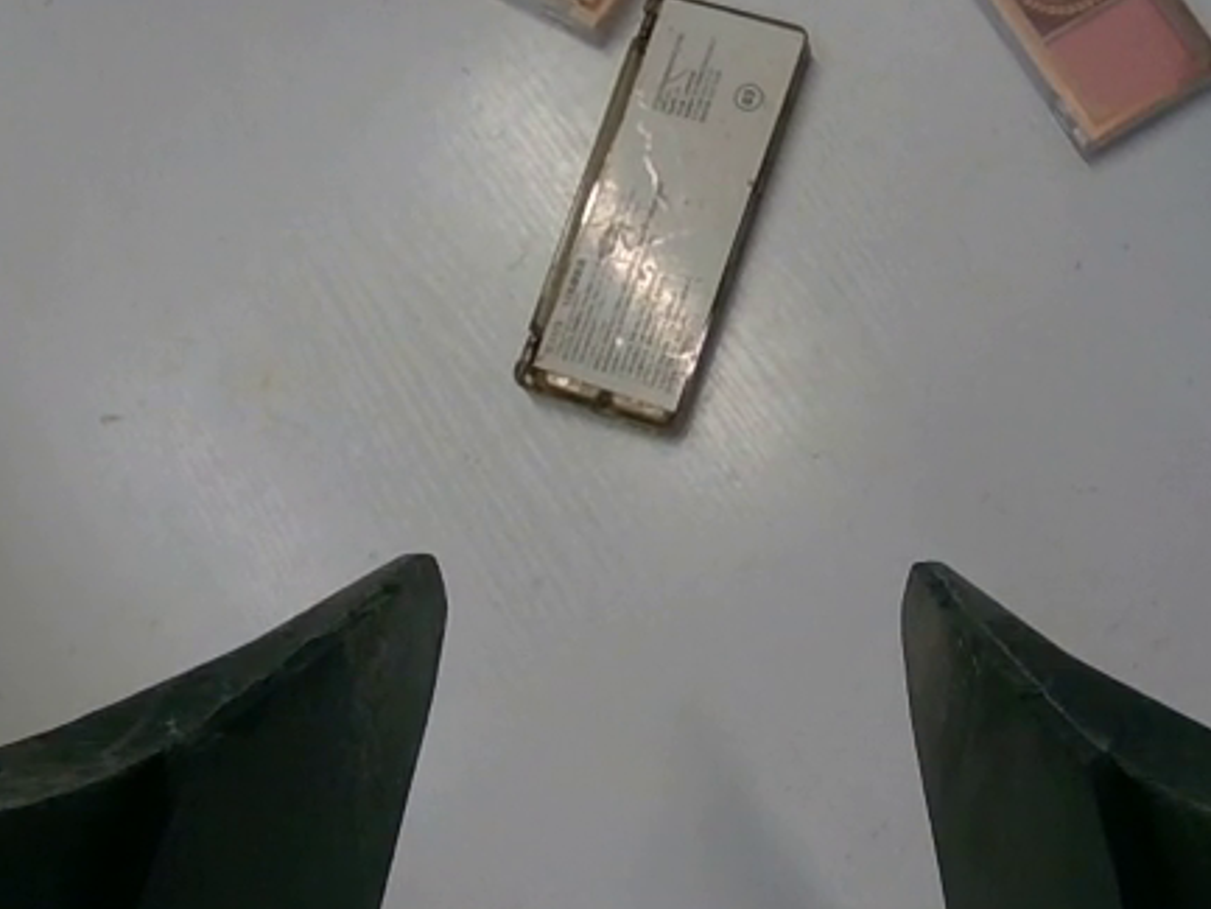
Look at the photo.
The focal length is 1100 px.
The long brown palette has a width of 53 mm.
The z-distance from the camera to the long brown palette is 326 mm.
Measured along its longest side, the long brown palette is about 127 mm.
